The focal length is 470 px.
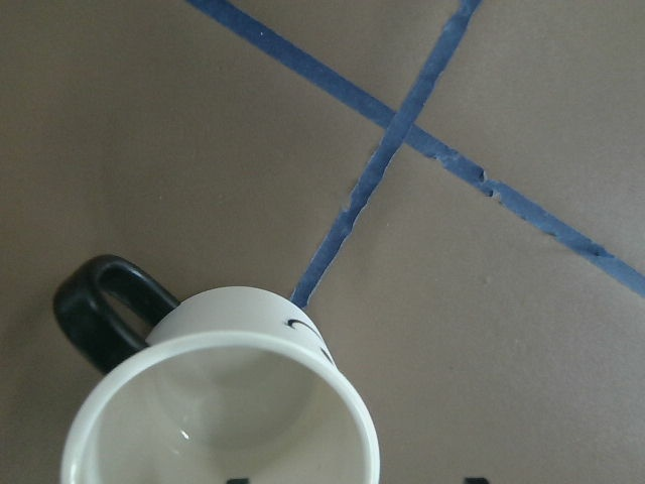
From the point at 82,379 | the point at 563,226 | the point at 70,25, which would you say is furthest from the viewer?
the point at 563,226

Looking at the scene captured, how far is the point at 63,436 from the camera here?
0.215 m

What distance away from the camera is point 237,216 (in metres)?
0.212

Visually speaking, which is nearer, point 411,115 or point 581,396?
point 411,115

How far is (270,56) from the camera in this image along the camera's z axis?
0.204 m

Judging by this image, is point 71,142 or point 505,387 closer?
point 71,142

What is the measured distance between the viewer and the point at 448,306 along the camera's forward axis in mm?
232

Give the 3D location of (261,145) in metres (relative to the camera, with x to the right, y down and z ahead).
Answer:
(-0.027, -0.044, 0.209)

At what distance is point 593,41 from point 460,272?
0.127m

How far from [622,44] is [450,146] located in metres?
0.099

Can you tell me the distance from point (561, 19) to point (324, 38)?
11.4cm

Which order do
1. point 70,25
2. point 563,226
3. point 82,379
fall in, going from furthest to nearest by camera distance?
point 563,226 → point 82,379 → point 70,25

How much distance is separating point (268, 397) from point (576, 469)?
17.8 cm

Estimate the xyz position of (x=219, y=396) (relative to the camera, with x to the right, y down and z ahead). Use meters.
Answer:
(-0.048, 0.071, 0.218)

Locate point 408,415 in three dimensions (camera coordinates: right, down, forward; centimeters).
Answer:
(4.4, 8.7, 23.8)

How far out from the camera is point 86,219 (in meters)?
0.203

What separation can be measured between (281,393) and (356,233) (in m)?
0.083

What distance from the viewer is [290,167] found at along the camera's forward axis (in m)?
0.212

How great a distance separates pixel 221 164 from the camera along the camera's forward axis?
20.8 centimetres

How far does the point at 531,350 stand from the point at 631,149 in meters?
0.113

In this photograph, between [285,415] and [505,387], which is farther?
[505,387]

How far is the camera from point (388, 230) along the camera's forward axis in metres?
0.223

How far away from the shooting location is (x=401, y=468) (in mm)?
242
